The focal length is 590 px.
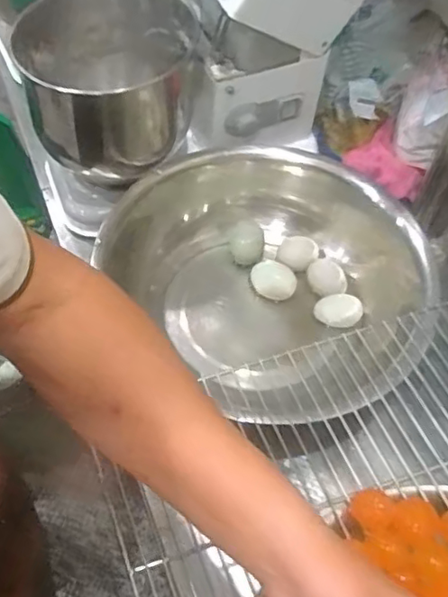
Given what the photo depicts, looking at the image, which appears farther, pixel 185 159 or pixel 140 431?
pixel 185 159

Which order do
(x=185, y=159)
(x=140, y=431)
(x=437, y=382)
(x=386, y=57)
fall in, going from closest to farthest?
(x=140, y=431)
(x=437, y=382)
(x=185, y=159)
(x=386, y=57)

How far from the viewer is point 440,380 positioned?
2.012 feet

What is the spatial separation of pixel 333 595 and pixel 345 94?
691mm

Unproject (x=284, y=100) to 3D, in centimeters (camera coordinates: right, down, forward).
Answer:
(7.4, -26.1, 81.6)

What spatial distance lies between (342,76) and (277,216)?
267 millimetres

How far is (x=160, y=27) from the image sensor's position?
77.7 centimetres

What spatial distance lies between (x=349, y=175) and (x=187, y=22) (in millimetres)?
278

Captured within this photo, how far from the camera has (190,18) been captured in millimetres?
749

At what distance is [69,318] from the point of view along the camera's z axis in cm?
37.0

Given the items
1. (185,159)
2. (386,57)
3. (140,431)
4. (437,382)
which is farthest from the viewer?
(386,57)

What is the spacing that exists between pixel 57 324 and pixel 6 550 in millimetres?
288

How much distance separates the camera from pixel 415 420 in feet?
1.915

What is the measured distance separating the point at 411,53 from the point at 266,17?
272mm

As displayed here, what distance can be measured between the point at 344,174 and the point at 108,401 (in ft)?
1.700

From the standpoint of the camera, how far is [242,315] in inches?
31.06

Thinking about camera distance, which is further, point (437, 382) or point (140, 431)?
point (437, 382)

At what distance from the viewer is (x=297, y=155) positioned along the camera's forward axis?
2.609 ft

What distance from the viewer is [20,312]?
0.353 meters

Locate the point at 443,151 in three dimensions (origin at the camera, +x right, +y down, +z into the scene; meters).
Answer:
(0.282, -0.193, 0.848)

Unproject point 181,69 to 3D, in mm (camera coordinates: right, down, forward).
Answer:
(-56, -280, 739)

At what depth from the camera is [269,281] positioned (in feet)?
2.552

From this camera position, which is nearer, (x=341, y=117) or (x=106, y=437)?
(x=106, y=437)
